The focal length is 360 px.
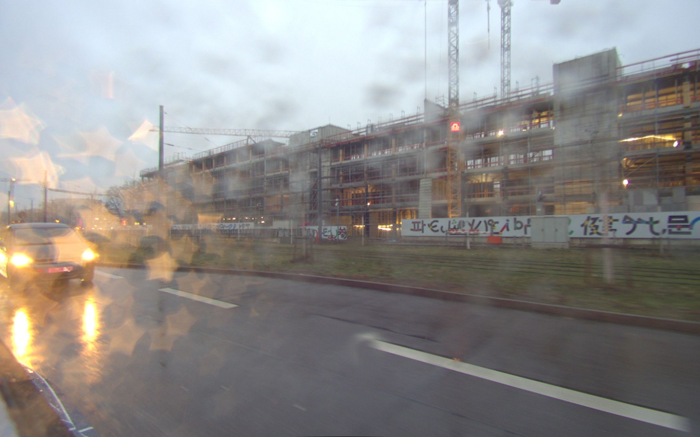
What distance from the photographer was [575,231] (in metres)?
32.7

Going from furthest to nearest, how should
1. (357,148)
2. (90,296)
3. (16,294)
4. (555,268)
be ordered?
1. (357,148)
2. (555,268)
3. (16,294)
4. (90,296)

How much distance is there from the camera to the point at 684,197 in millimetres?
28131

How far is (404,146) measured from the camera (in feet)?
204

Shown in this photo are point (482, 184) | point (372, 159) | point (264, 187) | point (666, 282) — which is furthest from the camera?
point (264, 187)

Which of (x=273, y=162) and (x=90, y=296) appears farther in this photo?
(x=273, y=162)

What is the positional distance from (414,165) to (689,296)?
5258 centimetres

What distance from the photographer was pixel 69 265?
9424 mm

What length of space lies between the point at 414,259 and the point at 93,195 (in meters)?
32.4

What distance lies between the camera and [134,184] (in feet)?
92.0

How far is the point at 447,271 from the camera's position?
13027mm

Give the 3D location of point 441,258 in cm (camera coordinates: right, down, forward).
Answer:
(496, 206, 1861)

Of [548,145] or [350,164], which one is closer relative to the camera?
[548,145]

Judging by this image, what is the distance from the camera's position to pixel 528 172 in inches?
1737

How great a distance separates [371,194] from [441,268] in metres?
50.2

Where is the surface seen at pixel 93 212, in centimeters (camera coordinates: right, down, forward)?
(-2396, -40, 3473)

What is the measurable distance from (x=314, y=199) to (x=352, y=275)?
62230 mm

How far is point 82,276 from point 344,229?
45.7 meters

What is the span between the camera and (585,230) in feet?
106

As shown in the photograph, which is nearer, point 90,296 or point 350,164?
point 90,296

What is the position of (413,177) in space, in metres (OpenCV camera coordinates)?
(9.88, -5.54, 52.29)

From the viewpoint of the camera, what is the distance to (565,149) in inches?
1560

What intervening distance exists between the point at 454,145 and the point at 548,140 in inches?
425
